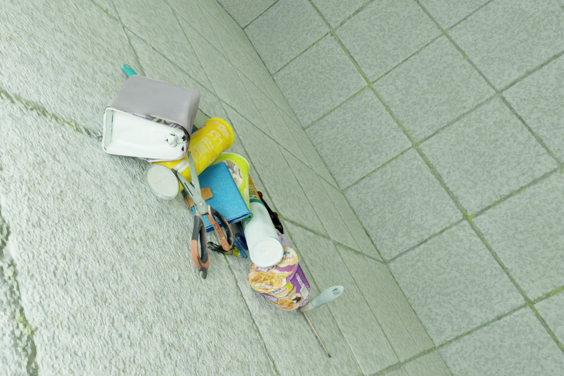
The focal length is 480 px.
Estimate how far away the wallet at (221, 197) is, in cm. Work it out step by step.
Opposite edges: (211, 165), (231, 223)
Real size across the view ≈ 12.2 cm
Size in pixels = √((231 − 211)² + (223 − 165)²) = 61 px
Distance = focal length × real size ÷ size in pixels = 480 × 12.2 ÷ 61 = 96.0 cm
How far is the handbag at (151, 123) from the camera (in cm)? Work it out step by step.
Opposite edges: (105, 110), (191, 132)
Real size across the view ≈ 16.0 cm
Size in pixels = √((191 − 105)² + (132 − 110)²) = 89 px
Distance = focal length × real size ÷ size in pixels = 480 × 16.0 ÷ 89 = 86.3 cm
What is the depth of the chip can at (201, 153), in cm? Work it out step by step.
Opposite edges: (153, 192), (228, 123)
Real size across the view ≈ 19.2 cm
Size in pixels = √((228 − 153)² + (192 − 123)²) = 102 px
Distance = focal length × real size ÷ size in pixels = 480 × 19.2 ÷ 102 = 90.4 cm
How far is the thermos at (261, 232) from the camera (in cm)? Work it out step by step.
Opposite edges: (252, 198), (270, 266)
Real size across the view ≈ 15.2 cm
Size in pixels = √((270 − 252)² + (266 − 198)²) = 70 px
Distance = focal length × real size ÷ size in pixels = 480 × 15.2 ÷ 70 = 104.2 cm
